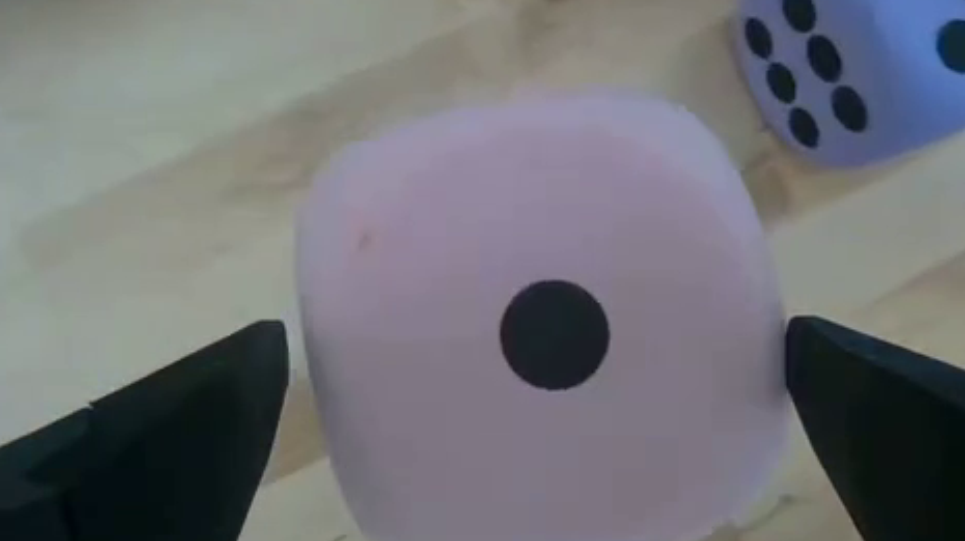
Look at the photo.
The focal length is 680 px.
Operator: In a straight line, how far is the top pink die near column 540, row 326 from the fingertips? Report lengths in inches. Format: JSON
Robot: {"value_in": 0.2}
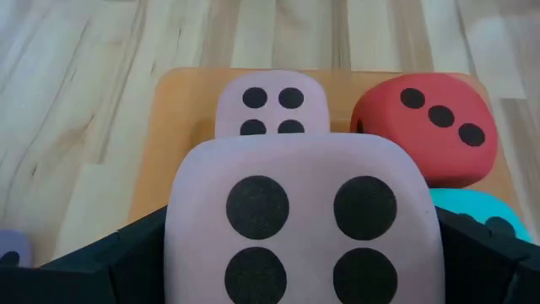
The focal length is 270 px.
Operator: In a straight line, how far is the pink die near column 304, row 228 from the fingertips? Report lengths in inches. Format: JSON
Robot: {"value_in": 1.4}
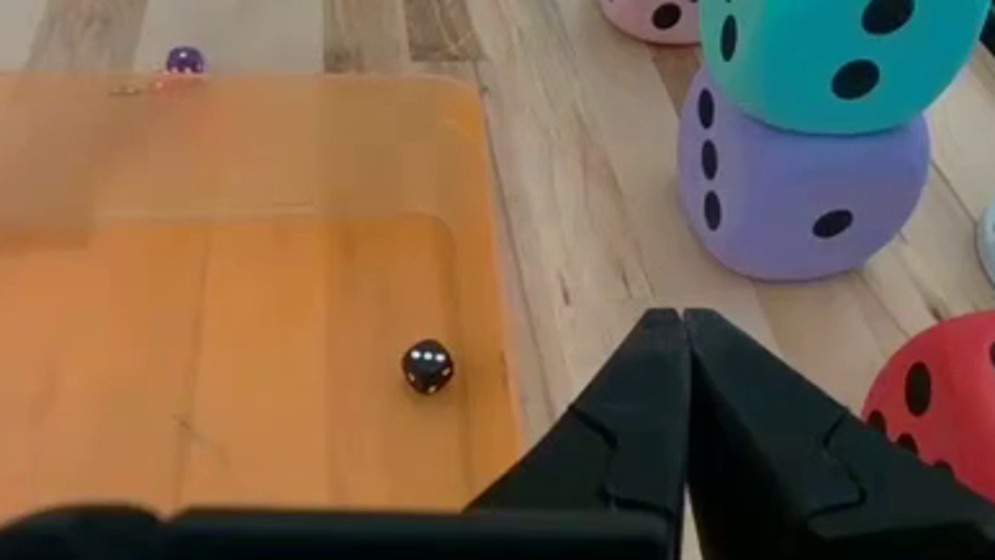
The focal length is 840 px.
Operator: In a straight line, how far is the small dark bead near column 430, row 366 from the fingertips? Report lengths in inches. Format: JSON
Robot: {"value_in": 8.0}
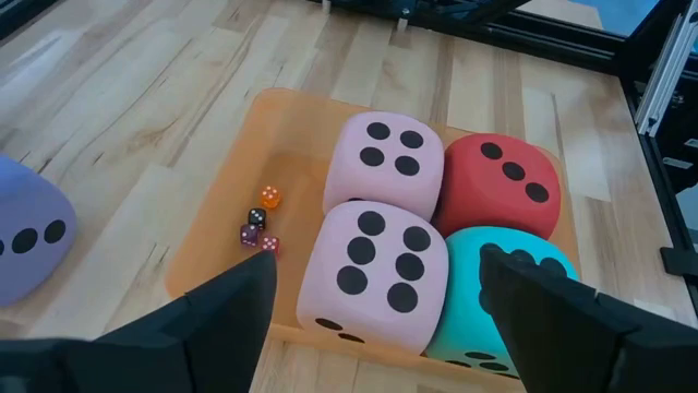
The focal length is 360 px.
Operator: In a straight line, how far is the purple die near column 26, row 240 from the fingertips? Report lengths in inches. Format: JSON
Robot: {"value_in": 9.8}
